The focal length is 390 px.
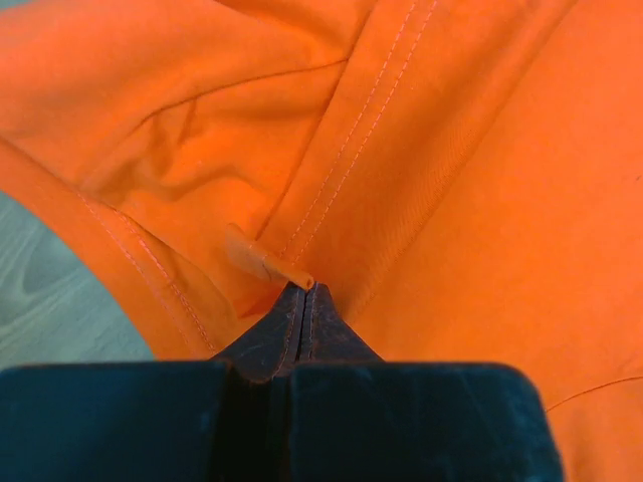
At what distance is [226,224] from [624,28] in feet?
0.621

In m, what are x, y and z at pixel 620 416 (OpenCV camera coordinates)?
(0.154, 0.088, 0.202)

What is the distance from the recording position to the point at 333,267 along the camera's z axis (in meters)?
0.171

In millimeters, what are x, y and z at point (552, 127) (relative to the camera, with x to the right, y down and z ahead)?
(102, -53, 174)

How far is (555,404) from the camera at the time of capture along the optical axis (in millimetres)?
201

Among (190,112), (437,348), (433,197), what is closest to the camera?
(190,112)

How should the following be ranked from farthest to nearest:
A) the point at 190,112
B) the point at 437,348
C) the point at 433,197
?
the point at 437,348, the point at 433,197, the point at 190,112

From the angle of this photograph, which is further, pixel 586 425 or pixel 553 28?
pixel 586 425

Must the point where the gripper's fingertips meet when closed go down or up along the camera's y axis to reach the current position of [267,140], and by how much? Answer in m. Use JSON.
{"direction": "up", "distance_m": 0.060}

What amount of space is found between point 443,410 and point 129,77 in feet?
0.509

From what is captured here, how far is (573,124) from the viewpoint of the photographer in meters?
0.174

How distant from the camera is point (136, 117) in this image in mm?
144

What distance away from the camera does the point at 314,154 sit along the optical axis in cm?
16.2

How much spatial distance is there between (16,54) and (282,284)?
12.5cm

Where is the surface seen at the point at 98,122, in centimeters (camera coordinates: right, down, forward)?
(-8.6, -4.7, 14.8)

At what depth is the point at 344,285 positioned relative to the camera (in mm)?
172

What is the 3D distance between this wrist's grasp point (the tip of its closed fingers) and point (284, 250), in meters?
0.026

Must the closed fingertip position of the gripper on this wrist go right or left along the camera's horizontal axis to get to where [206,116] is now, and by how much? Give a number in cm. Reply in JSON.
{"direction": "left", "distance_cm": 4.0}

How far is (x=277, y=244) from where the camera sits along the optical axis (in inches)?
6.58

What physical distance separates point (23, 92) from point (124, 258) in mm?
74

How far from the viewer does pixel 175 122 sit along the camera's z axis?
0.148m

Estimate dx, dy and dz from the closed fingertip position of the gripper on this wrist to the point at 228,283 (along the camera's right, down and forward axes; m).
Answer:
(-0.037, 0.000, 0.027)

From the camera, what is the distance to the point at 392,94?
0.510 feet

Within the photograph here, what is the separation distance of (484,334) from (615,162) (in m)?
0.099

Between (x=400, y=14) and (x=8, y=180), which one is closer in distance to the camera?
(x=400, y=14)

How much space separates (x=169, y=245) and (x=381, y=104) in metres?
0.111

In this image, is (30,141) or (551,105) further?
(551,105)
